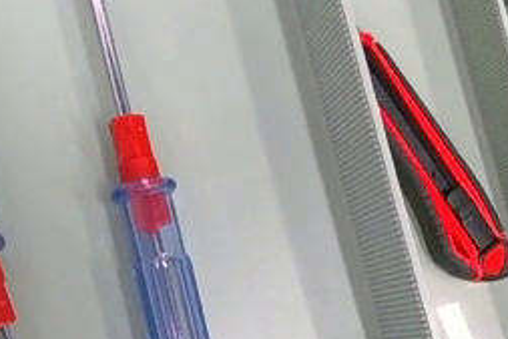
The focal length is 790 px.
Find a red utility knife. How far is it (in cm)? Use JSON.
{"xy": [438, 179], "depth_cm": 39.5}
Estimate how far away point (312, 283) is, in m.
0.310
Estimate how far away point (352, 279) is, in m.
0.316
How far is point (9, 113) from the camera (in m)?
0.276
